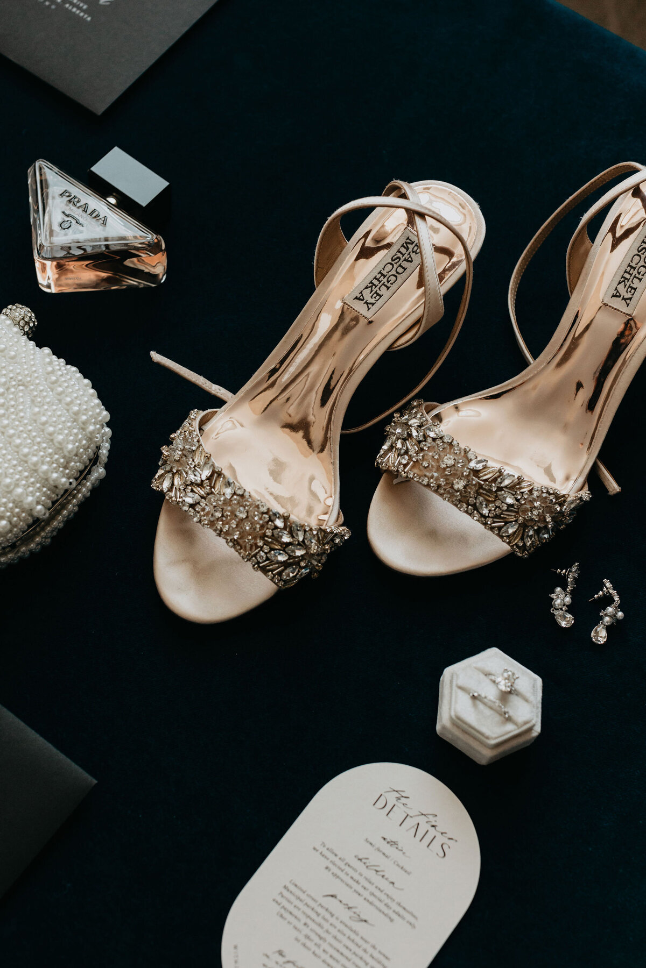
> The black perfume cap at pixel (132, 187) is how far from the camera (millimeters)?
569 millimeters
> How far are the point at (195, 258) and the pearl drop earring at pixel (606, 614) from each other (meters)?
0.256 meters
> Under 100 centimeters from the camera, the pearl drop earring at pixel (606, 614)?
yep
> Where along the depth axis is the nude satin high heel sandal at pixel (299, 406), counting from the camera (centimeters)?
53.3 centimeters
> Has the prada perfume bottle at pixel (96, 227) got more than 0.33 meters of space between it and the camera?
yep
